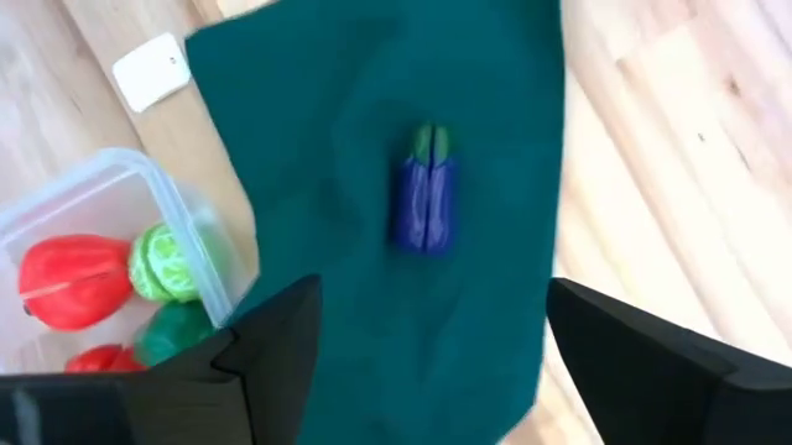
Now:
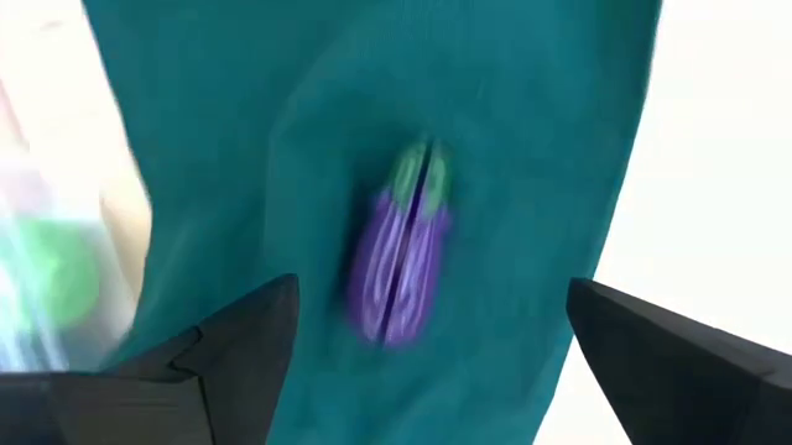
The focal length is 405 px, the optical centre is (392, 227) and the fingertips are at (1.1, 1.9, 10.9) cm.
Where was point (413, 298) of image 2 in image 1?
[441, 220]
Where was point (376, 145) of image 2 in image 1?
[398, 133]
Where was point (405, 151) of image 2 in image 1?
[418, 131]
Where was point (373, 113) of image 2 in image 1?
[393, 112]
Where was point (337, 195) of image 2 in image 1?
[379, 168]
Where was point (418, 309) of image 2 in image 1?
[445, 229]
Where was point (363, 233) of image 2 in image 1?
[400, 191]
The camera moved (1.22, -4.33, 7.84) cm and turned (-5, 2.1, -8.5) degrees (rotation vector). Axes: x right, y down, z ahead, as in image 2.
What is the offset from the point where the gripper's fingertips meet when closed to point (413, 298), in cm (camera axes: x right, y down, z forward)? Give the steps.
Match in image 1: (441, 220)
Lens distortion: small
Corrected for the turn = (441, 220) rotated by (5, -2.1, 8.5) degrees = (429, 191)
Shift in y = 191 - 298 = -107 px
Pixels from centre = 191 - 227 = -36 px
Depth = (focal length · move down - pixels from centre · move ahead) / shift = (405 · (-4.33) - (-36) · 7.84) / (-107) = (-1753.65 - (-282.24)) / (-107) = -1471.41 / (-107) = 13.8 cm
Right of the camera = (x - centre x) · depth / focal length = (413 - 392) · 13.8 / 405 = 0.7 cm
Down from the camera = (y - centre y) · depth / focal length = (298 - 227) · 13.8 / 405 = 2.4 cm
Offset = (right, down, depth) - fingertips = (0.7, 2.4, 13.8) - (1.1, 1.9, 10.9) = (-0.4, 0.5, 2.9) cm
Between the fingers? no
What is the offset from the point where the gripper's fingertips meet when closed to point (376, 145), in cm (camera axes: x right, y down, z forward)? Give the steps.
Match in image 1: (398, 133)
Lens distortion: small
Corrected for the turn = (398, 133) rotated by (5, -2.1, 8.5) degrees = (400, 96)
Shift in y = 96 - 145 = -49 px
Pixels from centre = 96 - 227 = -131 px
Depth = (focal length · move down - pixels from centre · move ahead) / shift = (405 · (-4.33) - (-131) · 7.84) / (-49) = (-1753.65 - (-1027.04)) / (-49) = -726.61 / (-49) = 14.8 cm
Right of the camera = (x - centre x) · depth / focal length = (376 - 392) · 14.8 / 405 = -0.6 cm
Down from the camera = (y - centre y) · depth / focal length = (145 - 227) · 14.8 / 405 = -3.0 cm
Offset = (right, down, depth) - fingertips = (-0.6, -3.0, 14.8) - (1.1, 1.9, 10.9) = (-1.7, -4.9, 3.9) cm
Between the fingers? no
